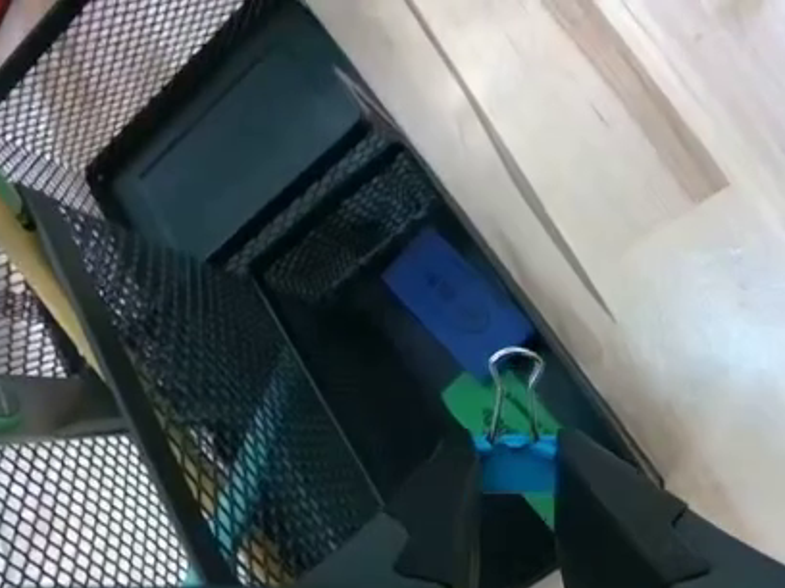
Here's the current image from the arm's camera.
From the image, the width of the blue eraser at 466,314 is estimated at 2.1 centimetres.
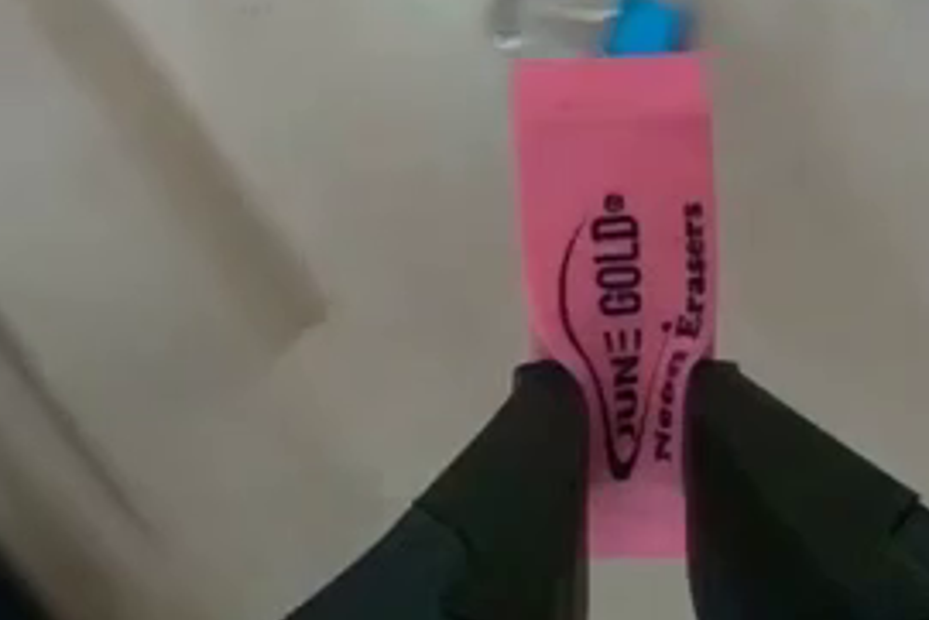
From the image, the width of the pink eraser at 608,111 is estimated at 1.8 centimetres.
